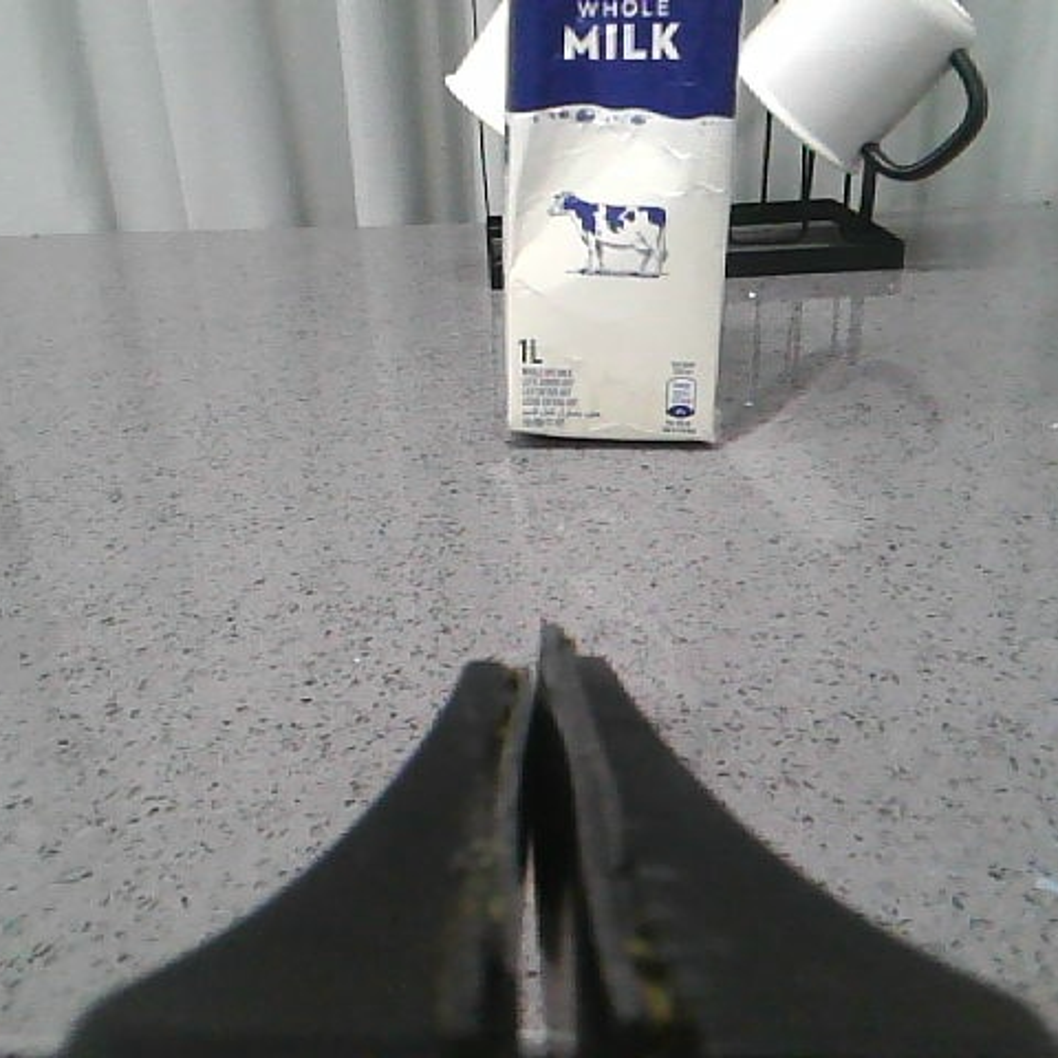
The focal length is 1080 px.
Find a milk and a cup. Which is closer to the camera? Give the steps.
Milk: pixel (620, 122), depth ≈ 33.5 cm
Cup: pixel (840, 67), depth ≈ 51.9 cm
Compare the depths: 33.5 < 51.9
Closer: milk
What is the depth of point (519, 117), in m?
0.338
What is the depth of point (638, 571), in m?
0.305
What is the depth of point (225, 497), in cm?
36.1
